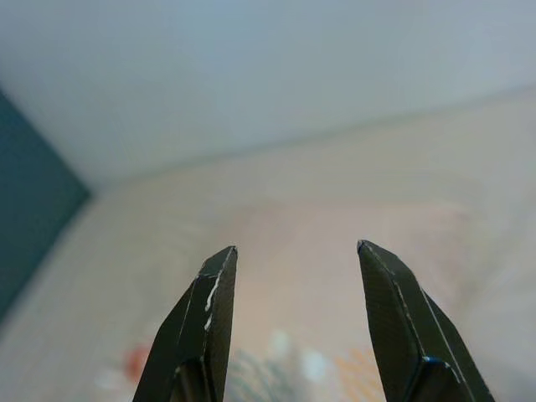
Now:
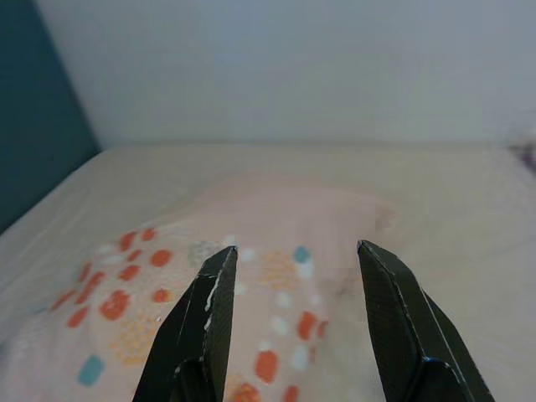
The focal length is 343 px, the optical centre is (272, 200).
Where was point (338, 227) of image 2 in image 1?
[416, 260]
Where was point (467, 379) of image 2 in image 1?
on the gripper
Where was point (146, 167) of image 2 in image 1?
[143, 210]
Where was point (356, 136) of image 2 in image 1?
[382, 116]
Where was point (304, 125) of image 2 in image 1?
[317, 118]
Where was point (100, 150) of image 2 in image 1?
[88, 198]
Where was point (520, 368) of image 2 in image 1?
out of view
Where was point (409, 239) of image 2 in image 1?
[499, 242]
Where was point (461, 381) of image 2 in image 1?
on the gripper
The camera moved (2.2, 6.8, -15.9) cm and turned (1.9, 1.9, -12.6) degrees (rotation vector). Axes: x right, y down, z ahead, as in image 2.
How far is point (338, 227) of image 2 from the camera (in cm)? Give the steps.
Match in image 1: (416, 260)
Lens distortion: small
With the camera's turn undone = (416, 260) rotated by (-1.9, -1.9, 12.6) degrees = (386, 300)
Shift in y = 300 − 227 = 73 px
Pixels from centre = 300 − 200 = 100 px
Depth = (focal length × move down − pixels from centre × move ahead) / shift = (343 × 6.8 − 100 × (-15.9)) / 73 = (2332.4 − (-1590)) / 73 = 3922.4 / 73 = 53.7 cm
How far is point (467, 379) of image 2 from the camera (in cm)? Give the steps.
Match in image 1: it moves with the camera, so can't triangulate
Depth ≈ 6.5 cm
